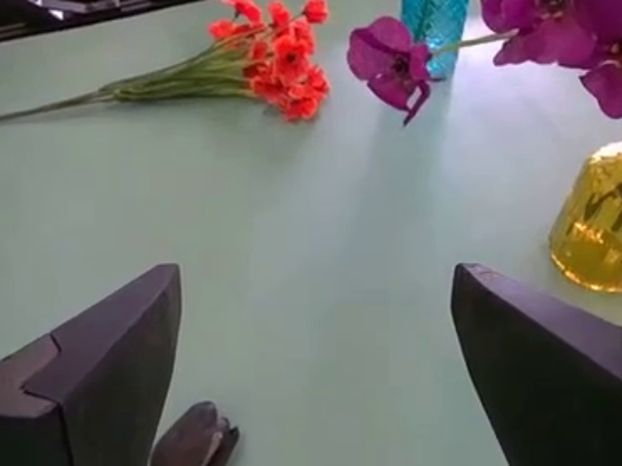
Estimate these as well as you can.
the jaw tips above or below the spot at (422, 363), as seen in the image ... above
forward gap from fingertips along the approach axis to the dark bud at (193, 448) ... 107 mm
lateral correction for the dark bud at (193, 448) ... left
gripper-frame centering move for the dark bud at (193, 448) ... left 52 mm, down 147 mm
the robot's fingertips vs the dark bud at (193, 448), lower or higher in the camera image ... higher
